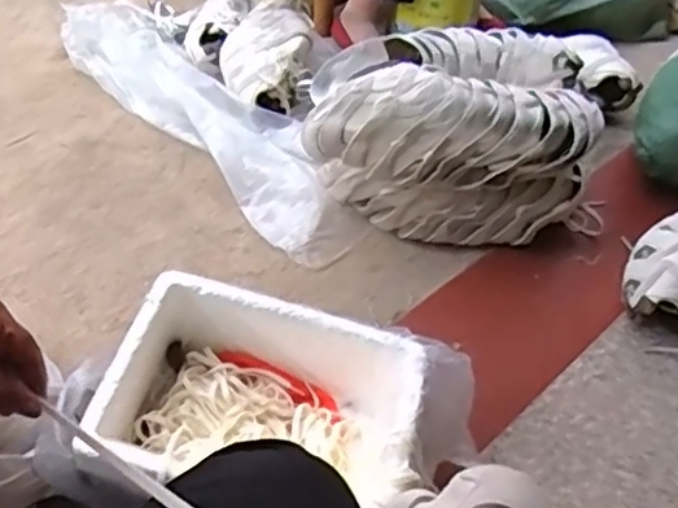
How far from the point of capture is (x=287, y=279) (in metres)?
1.180

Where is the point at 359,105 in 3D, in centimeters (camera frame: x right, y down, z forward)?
(3.1, -22.2, 111.5)

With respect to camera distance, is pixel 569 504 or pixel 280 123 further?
pixel 280 123

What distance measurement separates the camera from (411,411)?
32.58 inches

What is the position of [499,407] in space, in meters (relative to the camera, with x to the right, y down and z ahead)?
(0.221, 0.211, 1.047)

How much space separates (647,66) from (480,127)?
832 millimetres

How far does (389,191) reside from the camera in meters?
1.210

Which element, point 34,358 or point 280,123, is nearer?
point 34,358

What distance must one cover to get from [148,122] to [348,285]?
540mm

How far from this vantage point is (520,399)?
1066mm

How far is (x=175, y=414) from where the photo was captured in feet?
2.939

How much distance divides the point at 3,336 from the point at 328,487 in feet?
0.789

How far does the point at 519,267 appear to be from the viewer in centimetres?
122.3

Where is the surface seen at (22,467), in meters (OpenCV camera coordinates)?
(-0.339, 0.228, 0.796)

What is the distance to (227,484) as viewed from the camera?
1.729ft

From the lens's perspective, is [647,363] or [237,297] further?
[647,363]

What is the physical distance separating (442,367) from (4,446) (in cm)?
48.8

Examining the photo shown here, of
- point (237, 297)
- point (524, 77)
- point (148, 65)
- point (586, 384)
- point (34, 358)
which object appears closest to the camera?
point (34, 358)

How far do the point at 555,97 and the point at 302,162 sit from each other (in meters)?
0.432

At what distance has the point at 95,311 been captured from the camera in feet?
3.608

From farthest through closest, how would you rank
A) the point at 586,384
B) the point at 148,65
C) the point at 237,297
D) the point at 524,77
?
the point at 148,65 > the point at 524,77 > the point at 586,384 > the point at 237,297

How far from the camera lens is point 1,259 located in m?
1.150

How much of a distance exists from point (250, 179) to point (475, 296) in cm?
42.0
